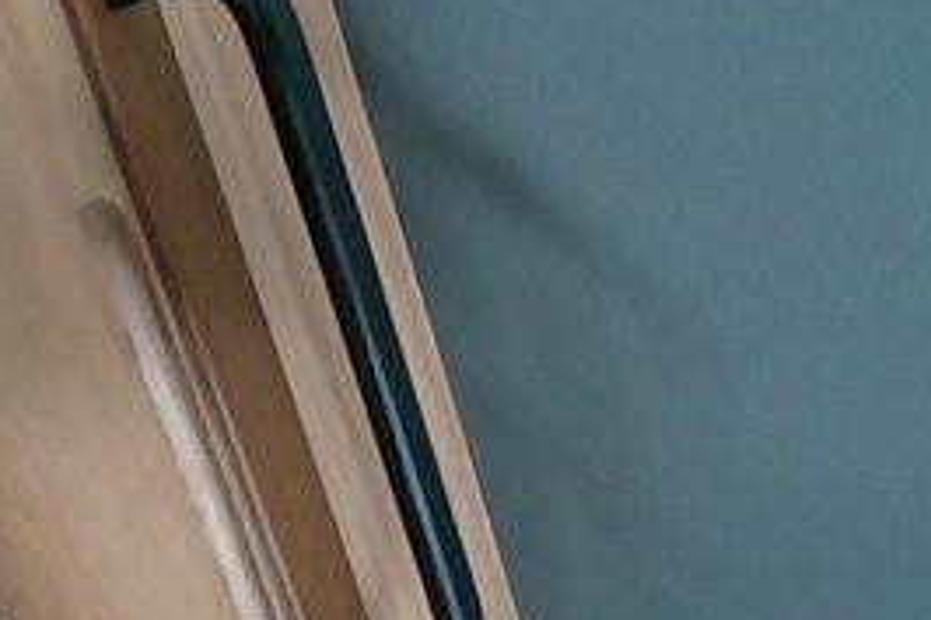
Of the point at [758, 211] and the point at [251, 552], the point at [251, 552] is higher.
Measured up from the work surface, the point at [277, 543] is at 6 inches.
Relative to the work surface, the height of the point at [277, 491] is 5 inches.
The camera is 14 inches above the work surface.
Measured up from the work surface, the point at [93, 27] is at 5 inches.
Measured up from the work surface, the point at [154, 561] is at 7 inches.
